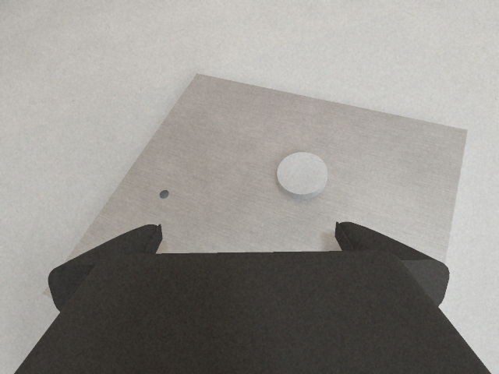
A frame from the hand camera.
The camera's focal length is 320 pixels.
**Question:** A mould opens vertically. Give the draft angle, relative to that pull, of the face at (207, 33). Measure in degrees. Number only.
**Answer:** 90

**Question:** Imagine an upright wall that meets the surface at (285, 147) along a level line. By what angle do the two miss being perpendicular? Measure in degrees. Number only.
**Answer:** 0

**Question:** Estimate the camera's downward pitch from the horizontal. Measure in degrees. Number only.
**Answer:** 59

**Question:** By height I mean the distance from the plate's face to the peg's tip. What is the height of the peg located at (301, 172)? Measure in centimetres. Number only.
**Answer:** 0.6

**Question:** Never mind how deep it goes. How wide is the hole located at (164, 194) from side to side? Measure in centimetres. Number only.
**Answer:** 0.6

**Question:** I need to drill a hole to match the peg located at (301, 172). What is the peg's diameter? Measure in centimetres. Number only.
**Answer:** 3.0

